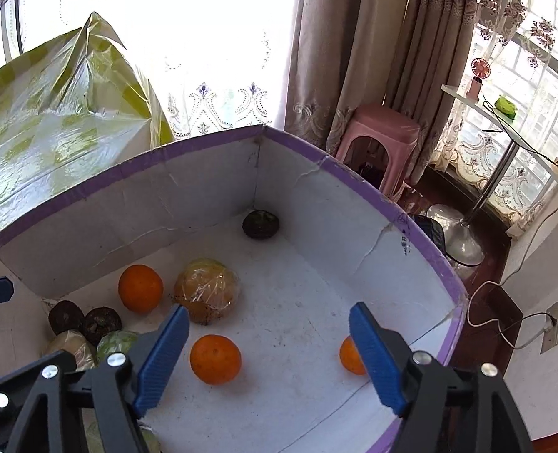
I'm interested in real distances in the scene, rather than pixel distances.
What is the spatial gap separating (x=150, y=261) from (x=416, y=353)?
0.856 ft

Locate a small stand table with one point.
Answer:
(499,170)

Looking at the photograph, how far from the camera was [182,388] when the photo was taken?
6.75 inches

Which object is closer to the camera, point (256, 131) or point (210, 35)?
point (256, 131)

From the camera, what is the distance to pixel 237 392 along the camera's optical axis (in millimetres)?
176

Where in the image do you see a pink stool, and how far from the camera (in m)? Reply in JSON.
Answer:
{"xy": [394, 130], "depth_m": 0.885}

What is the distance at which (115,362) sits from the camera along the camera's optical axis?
0.061 meters

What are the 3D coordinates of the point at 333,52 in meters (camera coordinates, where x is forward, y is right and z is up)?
(0.745, 0.198, 0.621)

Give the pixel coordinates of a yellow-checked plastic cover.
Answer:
[21,134]

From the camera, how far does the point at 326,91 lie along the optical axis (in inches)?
34.54

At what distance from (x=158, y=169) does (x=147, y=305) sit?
12.2 centimetres

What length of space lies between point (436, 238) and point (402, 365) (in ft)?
4.249

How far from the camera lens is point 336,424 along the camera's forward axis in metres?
0.162

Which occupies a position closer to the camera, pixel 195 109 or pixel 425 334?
pixel 425 334

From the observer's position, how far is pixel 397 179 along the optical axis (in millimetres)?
992

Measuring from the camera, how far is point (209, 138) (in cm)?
21.8

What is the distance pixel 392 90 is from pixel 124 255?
4.665ft

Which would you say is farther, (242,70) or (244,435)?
(242,70)

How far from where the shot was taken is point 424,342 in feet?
0.508

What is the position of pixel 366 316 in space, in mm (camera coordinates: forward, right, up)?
(97, 36, -37)
